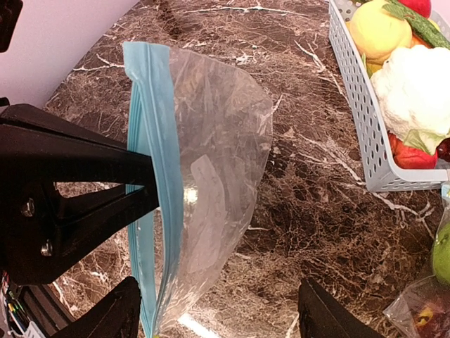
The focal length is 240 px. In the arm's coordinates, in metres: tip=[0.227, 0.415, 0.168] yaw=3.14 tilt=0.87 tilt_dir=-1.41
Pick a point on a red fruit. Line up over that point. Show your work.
Red fruit: at (408, 158)
Spot straight below the gripper: (249, 277)
Offset right in the picture ≈ 0.168 m
Offset up in the picture ≈ 0.091 m
Picture right, in the arm's axes = (cos(yaw), sin(yaw)) = (cos(3.14), sin(3.14)) = (-1.000, 0.002)
Picture up, in the arm's axes = (-sin(yaw), cos(yaw)) = (-0.002, -1.000)
Move = offset right × picture right + offset up × picture up = 0.168 × (-1.000, 0.002) + 0.091 × (-0.002, -1.000) = (-0.168, -0.091) m
Target = tip + move = (0.227, 0.415) + (-0.168, -0.091) = (0.059, 0.324) m
Length of the move = √((-0.168)² + (-0.091)²) = 0.191 m
Lined up before moving (within 0.02 m)? 0.191 ≥ 0.02, so no
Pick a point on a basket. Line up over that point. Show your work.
Basket: at (383, 175)
Spot straight below the gripper: (249, 277)
Offset right in the picture ≈ 0.134 m
Offset up in the picture ≈ 0.078 m
Picture right, in the arm's axes = (cos(yaw), sin(yaw)) = (cos(3.14), sin(3.14)) = (-1.000, 0.002)
Picture up, in the arm's axes = (-sin(yaw), cos(yaw)) = (-0.002, -1.000)
Move = offset right × picture right + offset up × picture up = 0.134 × (-1.000, 0.002) + 0.078 × (-0.002, -1.000) = (-0.134, -0.078) m
Target = tip + move = (0.227, 0.415) + (-0.134, -0.078) = (0.093, 0.337) m
Length of the move = √((-0.134)² + (-0.078)²) = 0.155 m
Lined up before moving (within 0.02 m)? 0.155 ≥ 0.02, so no
